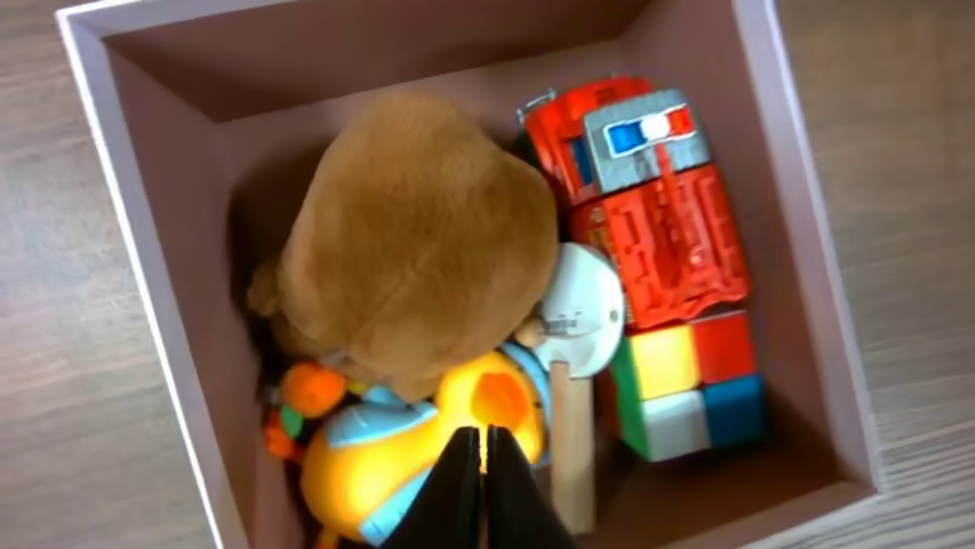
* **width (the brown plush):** 3.4 inches
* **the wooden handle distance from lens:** 6.9 inches
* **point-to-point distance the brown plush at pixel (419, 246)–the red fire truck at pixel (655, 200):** 3.1 inches
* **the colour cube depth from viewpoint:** 7.1 inches
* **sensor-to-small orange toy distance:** 6.9 inches
